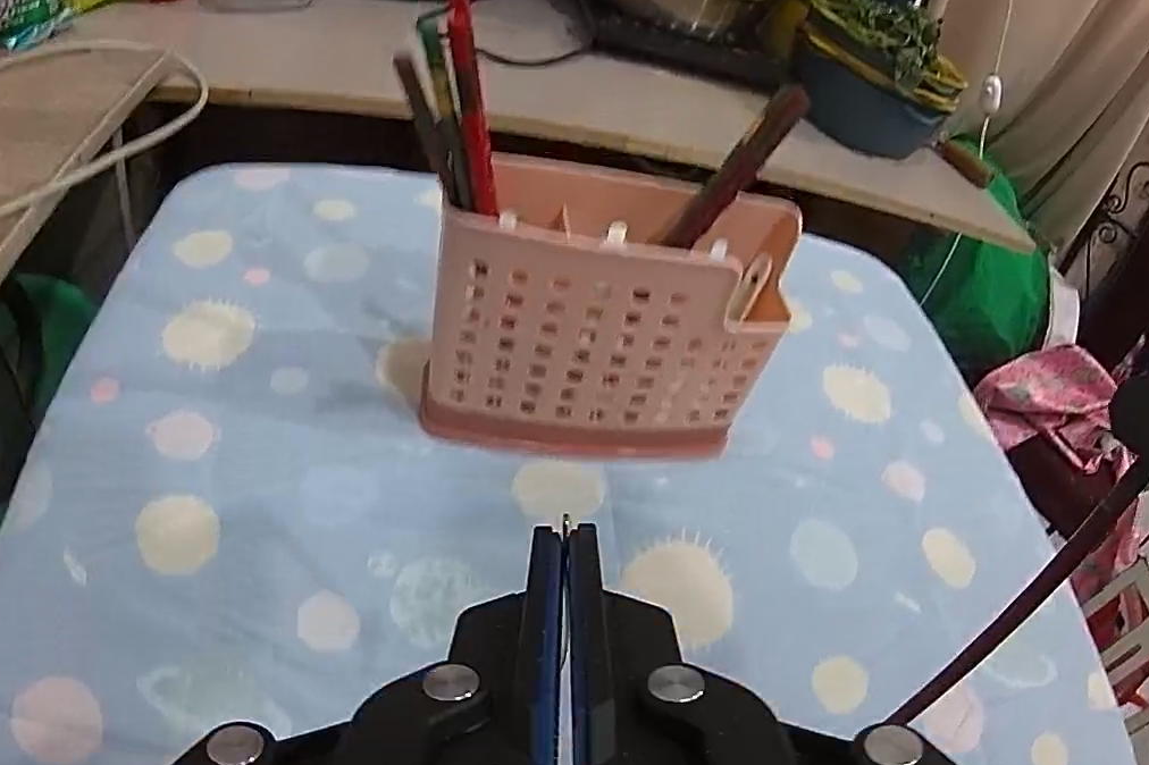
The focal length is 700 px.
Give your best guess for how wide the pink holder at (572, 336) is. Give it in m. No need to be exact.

Maybe 0.18 m.

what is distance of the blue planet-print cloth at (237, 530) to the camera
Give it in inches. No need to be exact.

Around 12 in.

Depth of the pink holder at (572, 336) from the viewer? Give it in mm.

Maybe 340 mm.

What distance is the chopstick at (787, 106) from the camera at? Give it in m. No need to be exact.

Estimated at 0.32 m.

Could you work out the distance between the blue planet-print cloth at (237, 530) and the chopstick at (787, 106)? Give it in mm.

roughly 348 mm

